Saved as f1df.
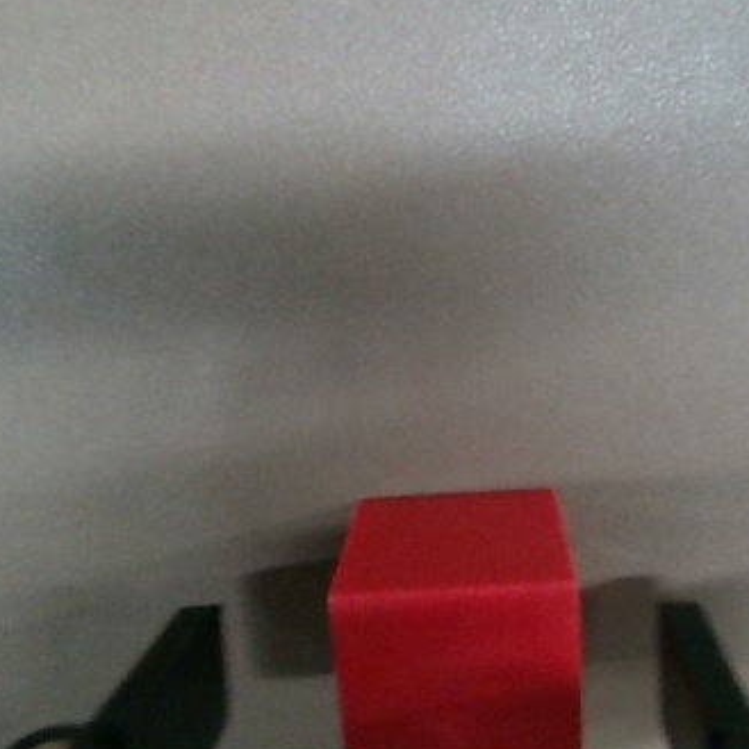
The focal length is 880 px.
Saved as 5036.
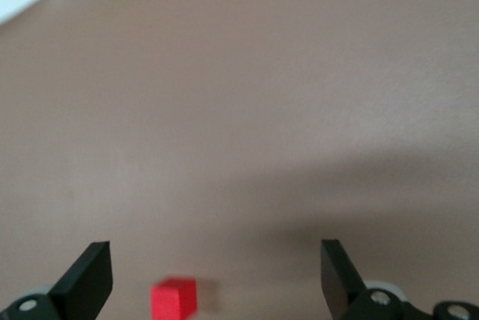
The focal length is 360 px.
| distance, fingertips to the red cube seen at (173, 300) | 241 millimeters. |
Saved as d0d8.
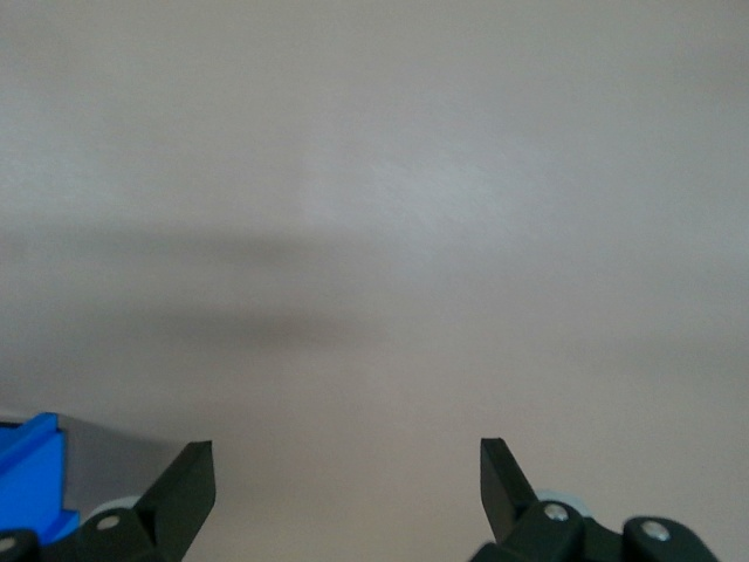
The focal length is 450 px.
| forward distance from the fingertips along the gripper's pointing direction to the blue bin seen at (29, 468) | 263 millimeters. |
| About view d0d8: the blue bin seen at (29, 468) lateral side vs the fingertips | Left. |
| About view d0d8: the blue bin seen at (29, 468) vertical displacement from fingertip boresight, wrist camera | 153 millimeters down. |
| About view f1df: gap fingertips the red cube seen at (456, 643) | 43 millimeters. |
